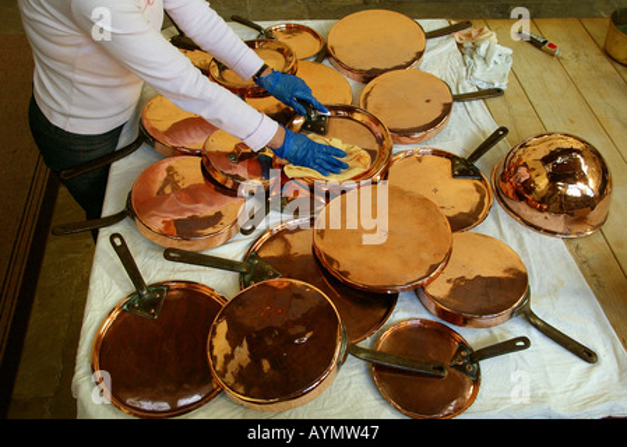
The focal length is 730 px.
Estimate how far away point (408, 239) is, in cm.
164.7
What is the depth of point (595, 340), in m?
1.626
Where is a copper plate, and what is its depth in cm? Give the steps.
Location: (310, 271)
Edges: (266, 232), (380, 326)
Apparent size = sqrt((380 - 266)^2 + (326 - 232)^2) = 148 px
Real size: about 34.1 cm
Depth = focal length * real size / apparent size = 730 * 34.1 / 148 = 168.2 cm
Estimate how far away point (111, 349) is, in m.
1.577
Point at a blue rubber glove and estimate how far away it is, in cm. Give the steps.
Location: (310, 154)
Edges: (282, 144), (347, 166)
Apparent size = sqrt((347 - 282)^2 + (166 - 144)^2) = 69 px
Real size: about 16.6 cm
Depth = focal length * real size / apparent size = 730 * 16.6 / 69 = 175.6 cm
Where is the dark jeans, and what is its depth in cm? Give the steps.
Location: (73, 157)
Edges: (31, 98), (104, 200)
Apparent size = sqrt((104 - 31)^2 + (200 - 98)^2) = 125 px
Real size: about 32.1 cm
Depth = focal length * real size / apparent size = 730 * 32.1 / 125 = 187.5 cm
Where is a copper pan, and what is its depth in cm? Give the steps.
Location: (285, 345)
Edges: (210, 340), (444, 368)
Apparent size = sqrt((444 - 210)^2 + (368 - 340)^2) = 236 px
Real size: about 48.5 cm
Depth = focal length * real size / apparent size = 730 * 48.5 / 236 = 150.0 cm
